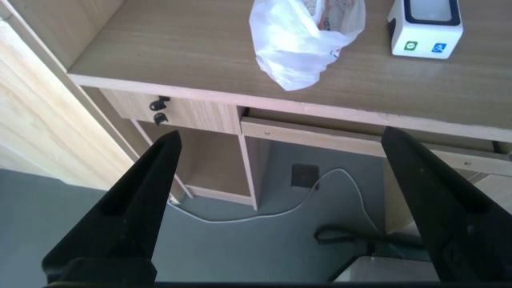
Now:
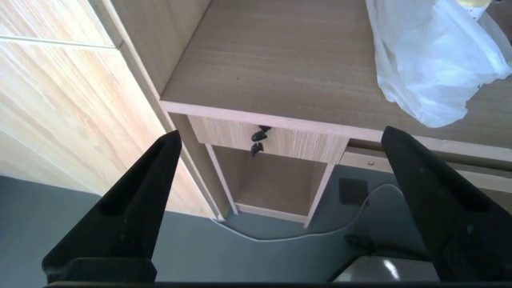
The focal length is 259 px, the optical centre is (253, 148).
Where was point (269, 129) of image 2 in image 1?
[168, 99]
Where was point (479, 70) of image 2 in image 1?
[301, 34]
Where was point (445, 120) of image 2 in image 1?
[297, 83]
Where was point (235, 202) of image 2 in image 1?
[185, 184]
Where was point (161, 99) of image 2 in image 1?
[68, 72]
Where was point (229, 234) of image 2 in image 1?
[184, 216]
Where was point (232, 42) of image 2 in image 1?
[143, 24]
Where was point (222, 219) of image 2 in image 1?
[177, 202]
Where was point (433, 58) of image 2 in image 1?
[269, 25]
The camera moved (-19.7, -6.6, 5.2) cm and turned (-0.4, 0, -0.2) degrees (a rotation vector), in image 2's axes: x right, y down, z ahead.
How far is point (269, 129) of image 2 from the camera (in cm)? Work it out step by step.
Match in image 1: (168, 99)
Lens distortion: small
Corrected for the turn = (168, 99) rotated by (0.4, 0, 0.2) degrees = (168, 97)
Parallax in x = 168 - 269 = -101 px
Pixels from centre = 168 - 253 = -85 px
Depth = (focal length * move right - pixels from centre * move ahead) / parallax = (259 * (-19.7) - (-85) * 5.2) / (-101) = (-5102.3 - (-442)) / (-101) = -4660.3 / (-101) = 46.1 cm
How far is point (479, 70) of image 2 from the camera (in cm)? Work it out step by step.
Match in image 1: (301, 34)
Lens distortion: small
Corrected for the turn = (301, 34) rotated by (0.4, 0, 0.2) degrees = (302, 32)
Parallax in x = 302 - 479 = -177 px
Pixels from centre = 302 - 253 = 49 px
Depth = (focal length * move right - pixels from centre * move ahead) / parallax = (259 * (-19.7) - 49 * 5.2) / (-177) = (-5102.3 - 254.8) / (-177) = -5357.1 / (-177) = 30.3 cm
